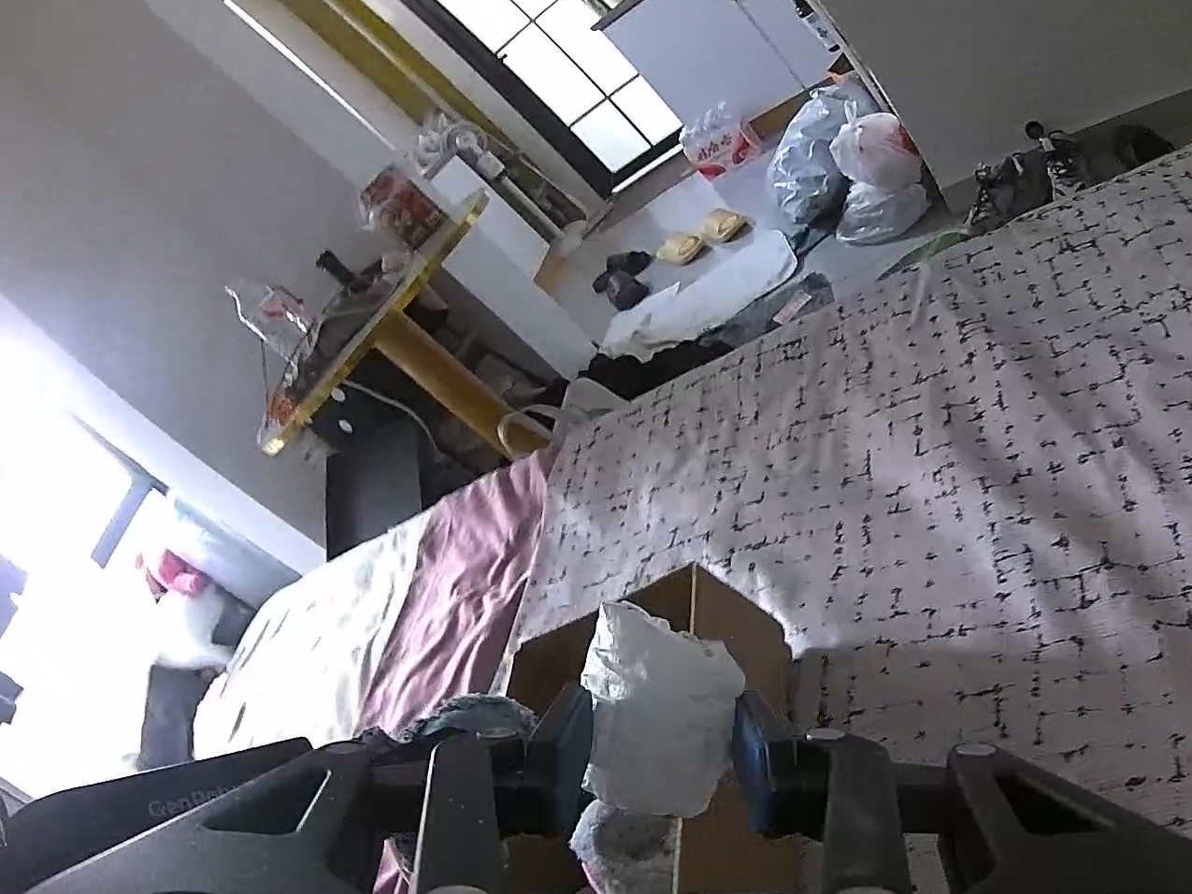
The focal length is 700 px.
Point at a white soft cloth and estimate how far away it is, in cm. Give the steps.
Position in the image: (667, 688)
Endpoints: (632, 811), (674, 632)
Apparent span = √((674 − 632)² + (811 − 632)²) = 184 px
True span ≈ 3.7 cm
Distance from the camera = focal length × true span ÷ apparent span = 700 × 3.7 ÷ 184 = 14.1 cm
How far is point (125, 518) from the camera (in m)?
2.170
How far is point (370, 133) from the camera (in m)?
1.561
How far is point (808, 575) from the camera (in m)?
0.443
